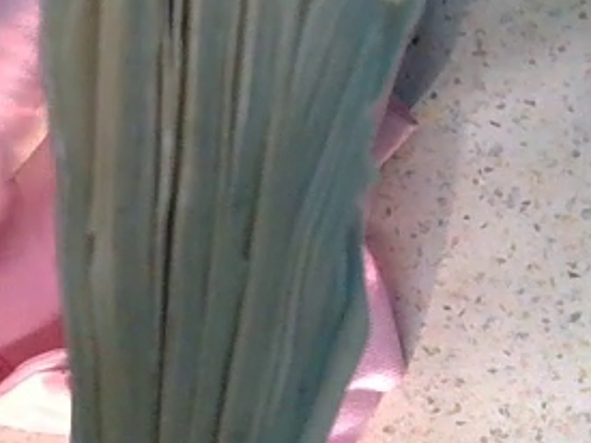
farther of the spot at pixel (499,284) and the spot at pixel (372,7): the spot at pixel (499,284)
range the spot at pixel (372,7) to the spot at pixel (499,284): 0.234 m
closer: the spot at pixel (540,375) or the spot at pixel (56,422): the spot at pixel (540,375)
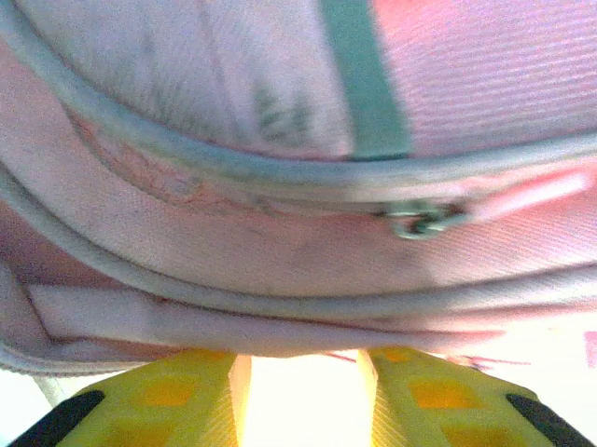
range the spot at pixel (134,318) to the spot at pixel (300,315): 0.036 m
